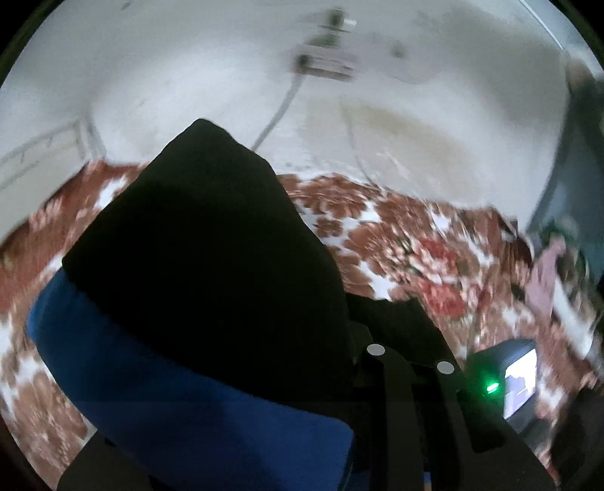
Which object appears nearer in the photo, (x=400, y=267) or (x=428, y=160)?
(x=400, y=267)

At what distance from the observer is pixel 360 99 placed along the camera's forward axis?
1.920 feet

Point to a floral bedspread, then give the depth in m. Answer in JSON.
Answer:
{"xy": [408, 241], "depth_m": 0.619}

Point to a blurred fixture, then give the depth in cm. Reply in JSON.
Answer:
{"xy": [324, 64], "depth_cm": 50.1}

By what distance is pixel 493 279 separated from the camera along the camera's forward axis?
0.576 metres

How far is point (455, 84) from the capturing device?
505 millimetres

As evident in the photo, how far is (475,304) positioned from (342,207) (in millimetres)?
469

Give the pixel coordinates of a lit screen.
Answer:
[522, 382]

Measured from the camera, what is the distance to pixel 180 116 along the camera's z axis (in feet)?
1.978

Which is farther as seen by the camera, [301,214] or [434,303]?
[301,214]

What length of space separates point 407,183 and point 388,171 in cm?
8.6

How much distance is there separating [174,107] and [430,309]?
37.63 inches

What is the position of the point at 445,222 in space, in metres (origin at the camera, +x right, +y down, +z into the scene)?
(0.488, -0.091, 0.703)

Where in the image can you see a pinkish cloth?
(547, 275)

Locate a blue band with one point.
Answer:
(170,377)

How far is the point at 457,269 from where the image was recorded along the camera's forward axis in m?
0.581

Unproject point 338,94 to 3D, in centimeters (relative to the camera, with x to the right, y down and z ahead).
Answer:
(9.5, -46.2, 58.1)

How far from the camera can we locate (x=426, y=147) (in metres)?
0.660

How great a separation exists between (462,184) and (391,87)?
1.490 ft

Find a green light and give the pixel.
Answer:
(492,387)

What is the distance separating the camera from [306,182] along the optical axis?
2.327ft

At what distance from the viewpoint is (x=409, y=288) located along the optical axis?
1.598 ft

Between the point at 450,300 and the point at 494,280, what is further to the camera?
the point at 494,280
